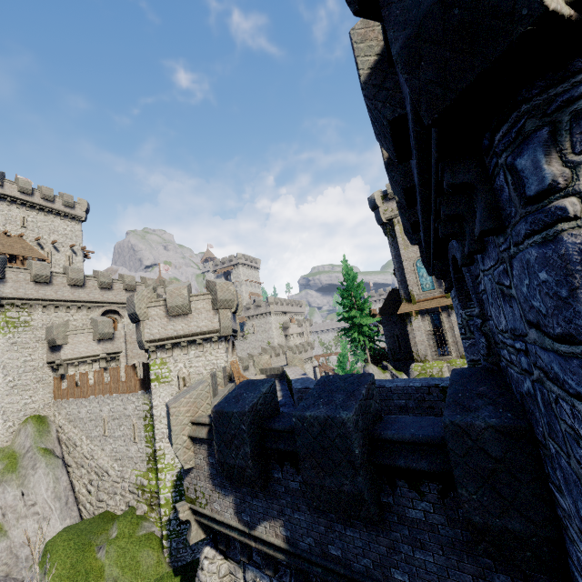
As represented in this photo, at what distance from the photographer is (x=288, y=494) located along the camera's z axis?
6.46 meters

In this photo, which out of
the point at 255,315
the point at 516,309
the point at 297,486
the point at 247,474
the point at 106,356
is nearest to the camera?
the point at 516,309

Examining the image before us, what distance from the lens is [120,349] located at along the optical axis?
94.5 feet

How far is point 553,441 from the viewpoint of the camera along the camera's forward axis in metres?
2.84

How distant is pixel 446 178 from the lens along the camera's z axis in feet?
9.88

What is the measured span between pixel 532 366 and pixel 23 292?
35288 millimetres

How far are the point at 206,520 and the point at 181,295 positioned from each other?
13024 millimetres

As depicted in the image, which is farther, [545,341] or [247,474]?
[247,474]

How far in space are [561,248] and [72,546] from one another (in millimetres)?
25655

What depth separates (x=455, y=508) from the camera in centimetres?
442

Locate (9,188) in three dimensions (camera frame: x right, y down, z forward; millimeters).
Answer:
(-35816, -13019, 37031)

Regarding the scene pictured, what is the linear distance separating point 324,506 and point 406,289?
99.5 feet

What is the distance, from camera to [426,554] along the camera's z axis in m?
4.66

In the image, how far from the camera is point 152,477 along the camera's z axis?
20609 millimetres

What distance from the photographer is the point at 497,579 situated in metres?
4.07

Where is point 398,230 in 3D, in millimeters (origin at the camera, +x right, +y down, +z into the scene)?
(12267, -6884, 33125)

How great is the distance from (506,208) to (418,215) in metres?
6.09

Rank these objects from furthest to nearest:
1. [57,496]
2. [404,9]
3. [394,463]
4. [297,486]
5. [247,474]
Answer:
[57,496] > [247,474] > [297,486] > [394,463] > [404,9]

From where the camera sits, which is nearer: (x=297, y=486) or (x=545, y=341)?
(x=545, y=341)

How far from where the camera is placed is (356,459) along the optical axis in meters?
4.93

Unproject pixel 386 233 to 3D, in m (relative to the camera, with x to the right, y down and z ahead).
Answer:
(11.76, -7.14, 36.00)

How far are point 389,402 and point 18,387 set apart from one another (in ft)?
102

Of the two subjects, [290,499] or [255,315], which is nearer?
[290,499]
